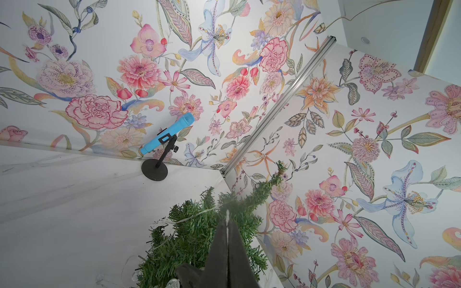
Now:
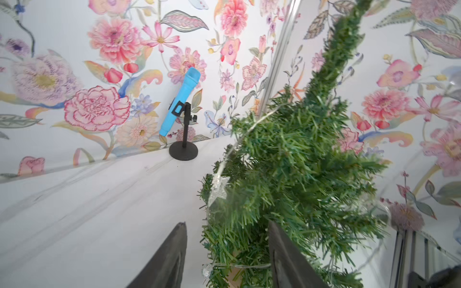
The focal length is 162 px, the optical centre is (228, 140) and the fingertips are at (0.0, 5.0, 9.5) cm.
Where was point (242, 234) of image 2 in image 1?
[166, 280]
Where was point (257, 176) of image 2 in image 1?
[191, 245]
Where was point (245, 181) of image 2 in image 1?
[184, 243]
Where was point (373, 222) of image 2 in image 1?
out of view
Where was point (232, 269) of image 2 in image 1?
out of view
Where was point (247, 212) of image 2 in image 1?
[174, 268]
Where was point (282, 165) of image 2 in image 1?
[204, 249]
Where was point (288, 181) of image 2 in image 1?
[205, 258]
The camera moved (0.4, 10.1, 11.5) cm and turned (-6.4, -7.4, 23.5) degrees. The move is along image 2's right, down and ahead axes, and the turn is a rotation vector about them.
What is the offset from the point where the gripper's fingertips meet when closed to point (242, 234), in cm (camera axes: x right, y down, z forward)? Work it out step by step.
In image 1: (166, 280)
Lens distortion: small, but non-square pixels can throw off triangulation
Depth ≈ 19.9 cm
Right of the camera ≈ 1.7 cm
Down from the camera ≈ 10.8 cm
Offset = (right, down, depth) - fingertips = (1.7, 10.8, 19.9) - (0.0, 5.0, 9.5) = (1.7, 5.8, 10.4) cm
Between the fingers? no
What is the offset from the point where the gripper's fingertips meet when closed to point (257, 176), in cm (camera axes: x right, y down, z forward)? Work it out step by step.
In image 1: (191, 245)
Lens distortion: small, but non-square pixels can throw off triangulation
Depth ≈ 17.0 cm
Right of the camera ≈ 3.1 cm
Down from the camera ≈ 3.6 cm
Offset = (right, down, depth) - fingertips = (3.1, 3.6, 17.0) - (0.0, 5.0, 9.5) = (3.1, -1.4, 7.5) cm
Between the fingers? no
